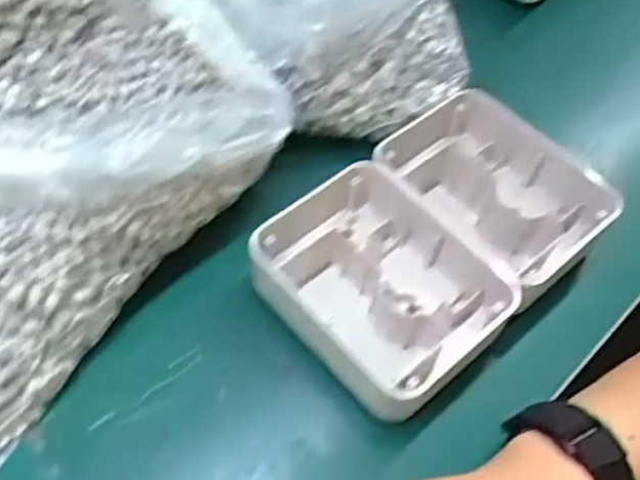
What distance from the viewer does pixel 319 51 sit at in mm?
424

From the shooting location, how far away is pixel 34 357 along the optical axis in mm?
347

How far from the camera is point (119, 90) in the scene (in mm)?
387

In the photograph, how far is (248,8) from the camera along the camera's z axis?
41.2 centimetres

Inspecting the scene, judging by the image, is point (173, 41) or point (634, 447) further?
point (173, 41)

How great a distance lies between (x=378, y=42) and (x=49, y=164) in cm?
22.3

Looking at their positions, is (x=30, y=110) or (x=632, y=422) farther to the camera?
(x=30, y=110)

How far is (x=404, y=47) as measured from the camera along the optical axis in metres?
0.46

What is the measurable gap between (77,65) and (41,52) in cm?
3.0

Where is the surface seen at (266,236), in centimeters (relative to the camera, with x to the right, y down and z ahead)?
(-3.1, -0.2, 39.6)

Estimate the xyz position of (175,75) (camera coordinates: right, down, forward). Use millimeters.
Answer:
(-83, -95, 402)

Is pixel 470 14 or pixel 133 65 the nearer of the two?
pixel 133 65

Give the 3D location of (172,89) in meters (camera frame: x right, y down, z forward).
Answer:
(-0.084, -0.085, 0.395)

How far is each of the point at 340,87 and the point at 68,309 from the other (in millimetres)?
215

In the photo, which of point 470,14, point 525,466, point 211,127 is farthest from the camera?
point 470,14

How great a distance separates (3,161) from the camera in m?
0.32

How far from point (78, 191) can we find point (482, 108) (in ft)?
0.88

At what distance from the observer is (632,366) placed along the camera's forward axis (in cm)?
37.8

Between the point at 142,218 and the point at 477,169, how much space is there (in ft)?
0.73

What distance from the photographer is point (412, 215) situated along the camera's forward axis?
0.43 m

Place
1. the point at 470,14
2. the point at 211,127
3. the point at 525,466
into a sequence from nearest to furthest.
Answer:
the point at 525,466
the point at 211,127
the point at 470,14

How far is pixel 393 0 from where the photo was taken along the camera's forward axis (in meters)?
0.45

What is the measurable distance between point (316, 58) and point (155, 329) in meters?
0.19
